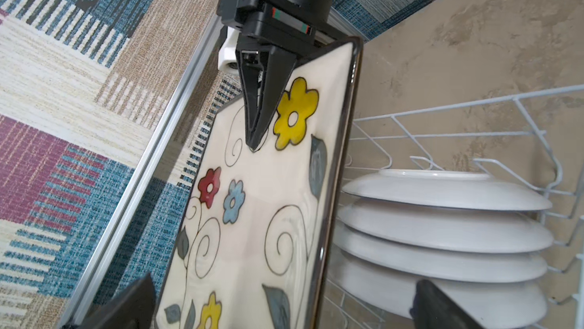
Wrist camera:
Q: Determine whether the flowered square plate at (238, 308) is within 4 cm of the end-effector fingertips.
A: Nope
